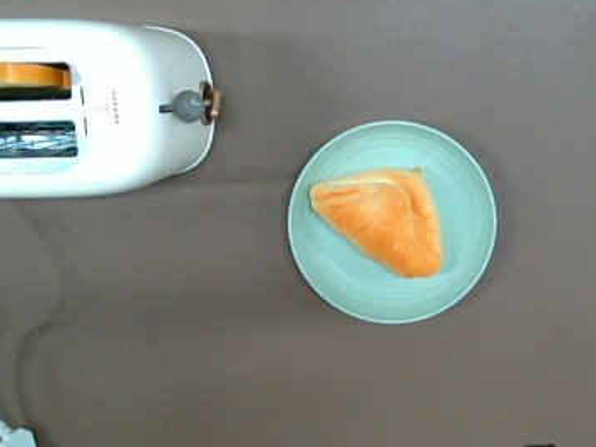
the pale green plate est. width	20.0 centimetres.
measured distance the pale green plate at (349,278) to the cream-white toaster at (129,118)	27.1 centimetres.
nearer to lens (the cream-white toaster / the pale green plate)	The cream-white toaster.
